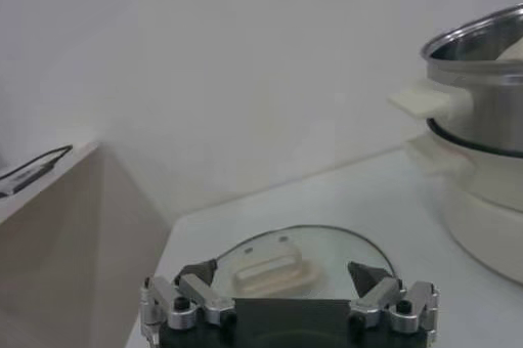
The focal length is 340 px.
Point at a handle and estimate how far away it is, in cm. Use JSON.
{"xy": [438, 101], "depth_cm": 28.0}
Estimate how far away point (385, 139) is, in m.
0.639
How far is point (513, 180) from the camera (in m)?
0.273
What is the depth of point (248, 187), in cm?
68.1
